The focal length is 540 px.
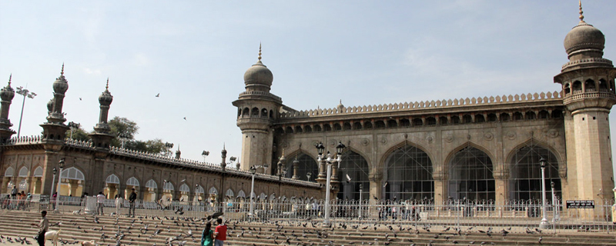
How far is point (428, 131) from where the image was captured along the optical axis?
33.2m

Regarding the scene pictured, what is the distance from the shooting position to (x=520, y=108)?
30.4 m

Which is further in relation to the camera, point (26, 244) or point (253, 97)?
point (253, 97)

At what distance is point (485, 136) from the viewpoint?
31.7 meters

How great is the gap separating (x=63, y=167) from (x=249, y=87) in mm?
18695

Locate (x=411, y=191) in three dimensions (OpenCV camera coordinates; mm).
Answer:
(6344, 4222, 33281)

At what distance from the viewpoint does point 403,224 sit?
50.0 ft

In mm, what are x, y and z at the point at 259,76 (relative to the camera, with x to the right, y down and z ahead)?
(-3247, -3143, 36656)

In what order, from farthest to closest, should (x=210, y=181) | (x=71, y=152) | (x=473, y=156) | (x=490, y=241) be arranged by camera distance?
(x=473, y=156)
(x=210, y=181)
(x=71, y=152)
(x=490, y=241)

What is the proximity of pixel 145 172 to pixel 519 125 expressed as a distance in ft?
67.6

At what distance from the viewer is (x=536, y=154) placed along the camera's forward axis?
30594 millimetres

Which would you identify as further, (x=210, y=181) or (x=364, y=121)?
(x=364, y=121)

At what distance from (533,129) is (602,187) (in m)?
5.13

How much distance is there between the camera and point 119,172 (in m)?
21.9

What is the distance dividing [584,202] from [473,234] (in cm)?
516

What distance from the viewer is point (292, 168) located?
1479 inches

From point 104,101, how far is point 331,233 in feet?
38.7

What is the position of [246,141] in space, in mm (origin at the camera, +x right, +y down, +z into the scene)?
(-4161, 1215, 36469)

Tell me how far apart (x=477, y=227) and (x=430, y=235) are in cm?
294

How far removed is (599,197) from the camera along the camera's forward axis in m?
26.5

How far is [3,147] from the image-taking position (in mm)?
21109

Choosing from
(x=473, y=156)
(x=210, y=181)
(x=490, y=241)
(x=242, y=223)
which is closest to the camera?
(x=490, y=241)

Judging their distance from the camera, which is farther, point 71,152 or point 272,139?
point 272,139
